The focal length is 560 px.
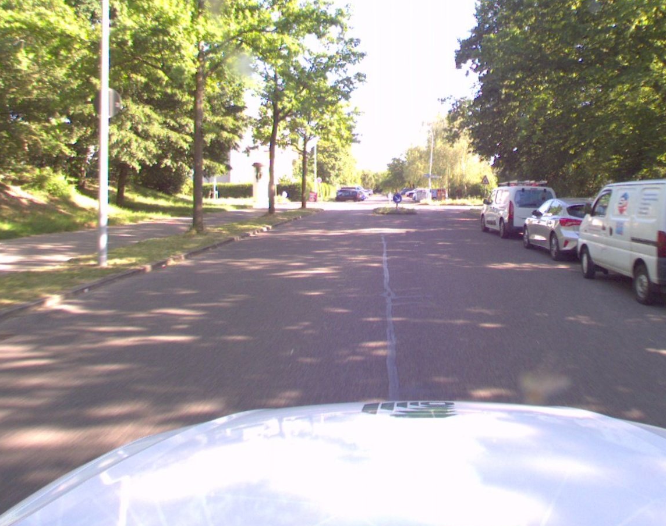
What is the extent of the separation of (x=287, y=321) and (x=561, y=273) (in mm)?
5900

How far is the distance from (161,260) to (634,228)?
973 cm

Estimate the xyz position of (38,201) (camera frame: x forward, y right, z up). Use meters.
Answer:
(22.20, -10.66, 2.38)

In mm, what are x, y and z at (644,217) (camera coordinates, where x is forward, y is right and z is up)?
(7470, 4413, 616)

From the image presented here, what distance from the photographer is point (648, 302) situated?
756 cm

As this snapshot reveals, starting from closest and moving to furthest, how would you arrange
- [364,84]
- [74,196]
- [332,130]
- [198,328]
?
[198,328]
[74,196]
[364,84]
[332,130]

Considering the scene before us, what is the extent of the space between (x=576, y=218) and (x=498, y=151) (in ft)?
51.3

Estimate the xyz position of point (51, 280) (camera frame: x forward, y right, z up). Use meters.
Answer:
(10.01, -4.51, -0.22)

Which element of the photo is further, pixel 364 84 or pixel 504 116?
pixel 364 84

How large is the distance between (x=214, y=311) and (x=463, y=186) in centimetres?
6344

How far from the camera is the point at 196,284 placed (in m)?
10.2

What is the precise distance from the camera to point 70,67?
60.4ft

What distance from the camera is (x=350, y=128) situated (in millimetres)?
42016

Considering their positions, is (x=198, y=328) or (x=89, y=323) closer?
(x=198, y=328)

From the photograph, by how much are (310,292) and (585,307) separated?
159 inches

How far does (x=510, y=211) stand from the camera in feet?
58.2

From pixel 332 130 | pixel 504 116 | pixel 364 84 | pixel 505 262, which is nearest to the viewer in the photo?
pixel 505 262

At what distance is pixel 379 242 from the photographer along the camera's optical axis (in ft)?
55.7

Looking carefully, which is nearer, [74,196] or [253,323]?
[253,323]

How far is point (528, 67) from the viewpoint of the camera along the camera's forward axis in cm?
1476

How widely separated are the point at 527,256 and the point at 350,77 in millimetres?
20592

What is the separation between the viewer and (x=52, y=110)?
63.4 feet

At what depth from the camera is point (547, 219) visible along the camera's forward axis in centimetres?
1299
